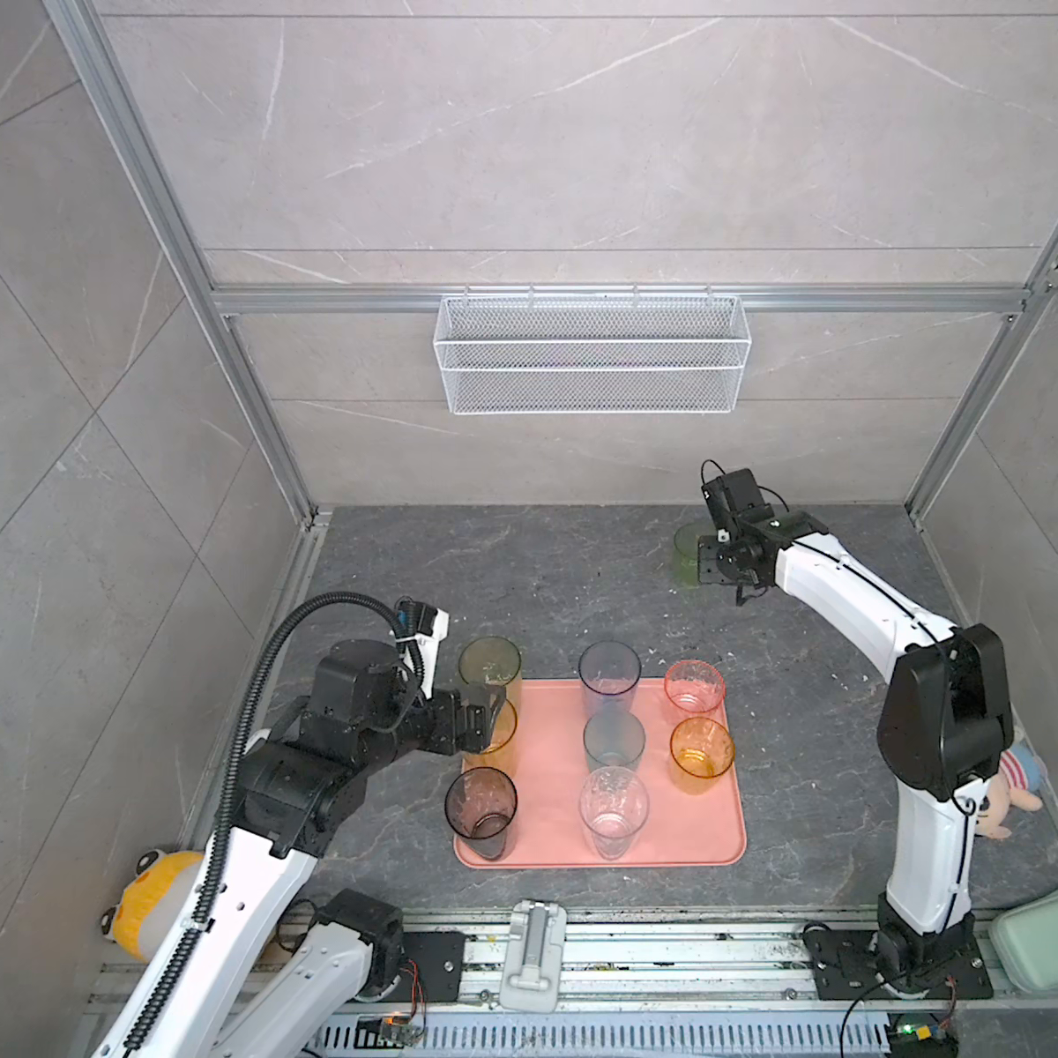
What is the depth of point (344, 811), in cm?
49.3
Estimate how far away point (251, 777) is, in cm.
47.4
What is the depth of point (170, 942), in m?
0.42
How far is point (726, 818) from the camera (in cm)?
85.8
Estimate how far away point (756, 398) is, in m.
1.09
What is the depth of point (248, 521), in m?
1.08
